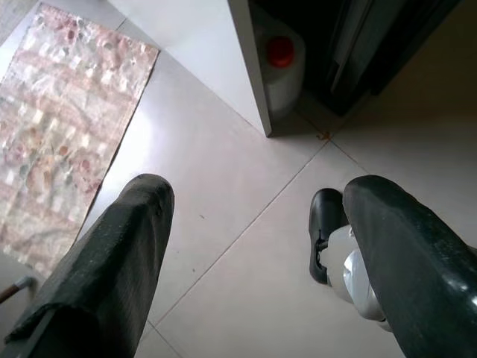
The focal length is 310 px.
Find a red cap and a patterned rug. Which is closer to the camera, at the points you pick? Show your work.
Red cap: at (280, 51), depth ≈ 44.6 cm
Patterned rug: at (75, 80), depth ≈ 76.9 cm
Depths: 44.6 < 76.9
Closer: red cap
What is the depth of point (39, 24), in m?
0.801
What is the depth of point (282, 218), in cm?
66.2
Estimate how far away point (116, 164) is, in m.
0.737
